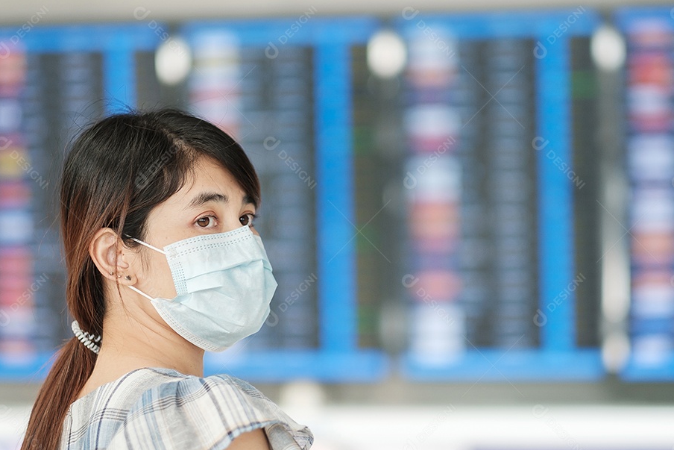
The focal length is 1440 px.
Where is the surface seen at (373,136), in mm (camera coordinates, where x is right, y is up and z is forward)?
(117, 282, 4566)

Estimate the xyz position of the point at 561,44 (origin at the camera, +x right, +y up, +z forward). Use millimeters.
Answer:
(702, 563, 4477)

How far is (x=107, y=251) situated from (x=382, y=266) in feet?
8.63

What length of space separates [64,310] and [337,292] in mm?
854

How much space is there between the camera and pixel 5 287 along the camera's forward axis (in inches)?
184

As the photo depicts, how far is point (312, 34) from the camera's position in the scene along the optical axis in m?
4.59

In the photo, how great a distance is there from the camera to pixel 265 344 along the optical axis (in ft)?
15.1

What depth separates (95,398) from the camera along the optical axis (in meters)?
1.78

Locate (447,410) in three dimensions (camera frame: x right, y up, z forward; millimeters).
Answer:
(348, -584, 4508)

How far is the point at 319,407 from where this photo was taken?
4557 millimetres

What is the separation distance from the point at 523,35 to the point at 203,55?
3.35 feet

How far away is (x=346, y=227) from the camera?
15.0 feet

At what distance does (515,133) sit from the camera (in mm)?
4501

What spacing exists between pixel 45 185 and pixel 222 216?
2776 mm

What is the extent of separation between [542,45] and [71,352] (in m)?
2.70

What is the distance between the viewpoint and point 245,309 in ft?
7.38

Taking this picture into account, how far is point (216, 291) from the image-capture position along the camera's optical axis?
7.17 ft

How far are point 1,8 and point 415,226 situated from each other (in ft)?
4.95
